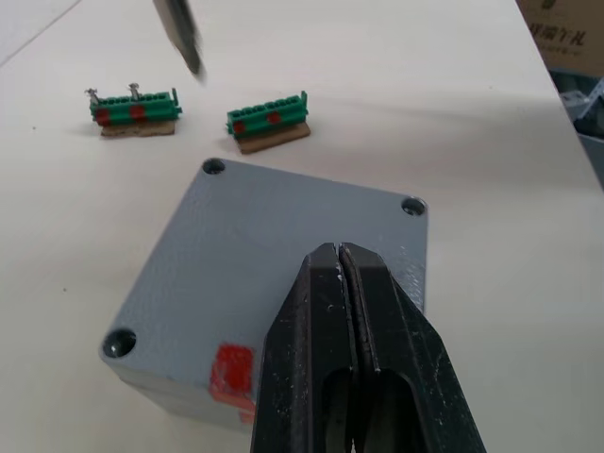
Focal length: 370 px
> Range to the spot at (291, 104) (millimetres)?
221
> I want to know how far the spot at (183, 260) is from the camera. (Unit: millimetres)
108
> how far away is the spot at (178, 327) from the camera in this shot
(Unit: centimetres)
9.6
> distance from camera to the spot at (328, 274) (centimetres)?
7.7
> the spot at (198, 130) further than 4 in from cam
Yes.
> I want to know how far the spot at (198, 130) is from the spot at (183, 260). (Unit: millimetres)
143
